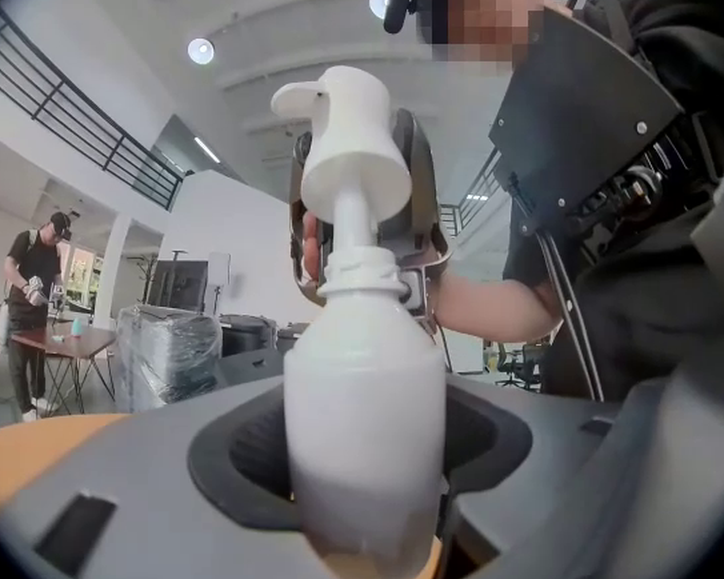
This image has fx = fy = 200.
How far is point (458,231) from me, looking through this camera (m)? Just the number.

5.009

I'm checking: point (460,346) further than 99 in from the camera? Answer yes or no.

yes

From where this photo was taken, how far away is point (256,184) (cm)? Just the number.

657.0

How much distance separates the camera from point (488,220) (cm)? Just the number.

319.9

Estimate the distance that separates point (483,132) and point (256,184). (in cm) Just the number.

803.1

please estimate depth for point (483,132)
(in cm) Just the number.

441.8

